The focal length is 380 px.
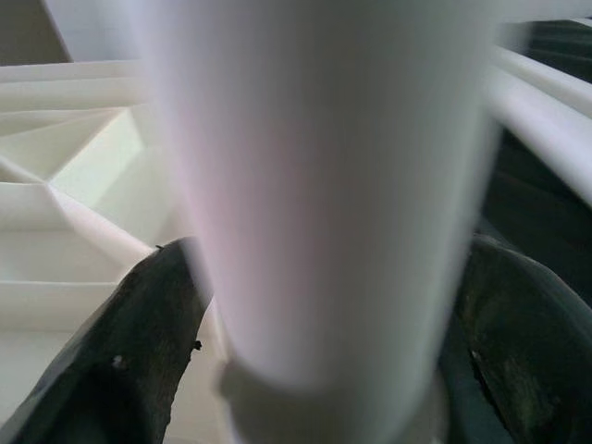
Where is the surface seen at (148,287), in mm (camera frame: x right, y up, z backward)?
(-28, -13, -70)

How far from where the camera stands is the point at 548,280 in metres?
0.075

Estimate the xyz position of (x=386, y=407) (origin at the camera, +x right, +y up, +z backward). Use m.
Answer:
(0.017, -0.035, -0.068)

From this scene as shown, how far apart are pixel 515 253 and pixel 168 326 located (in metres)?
0.081

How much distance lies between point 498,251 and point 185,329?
67 millimetres

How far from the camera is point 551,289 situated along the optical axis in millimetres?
67

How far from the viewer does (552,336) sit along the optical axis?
0.063 m

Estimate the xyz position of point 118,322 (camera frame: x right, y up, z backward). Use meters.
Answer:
(-0.030, -0.018, -0.064)

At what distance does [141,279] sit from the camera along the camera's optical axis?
0.072m

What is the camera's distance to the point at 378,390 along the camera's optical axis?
69 millimetres

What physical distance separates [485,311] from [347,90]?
52mm

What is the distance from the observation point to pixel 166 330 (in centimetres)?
6.9

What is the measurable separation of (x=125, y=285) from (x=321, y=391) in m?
0.050

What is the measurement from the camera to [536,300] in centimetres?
6.6

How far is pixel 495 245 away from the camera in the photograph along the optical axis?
0.084m

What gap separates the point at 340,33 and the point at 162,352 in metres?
0.065

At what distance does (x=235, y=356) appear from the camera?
2.90 inches
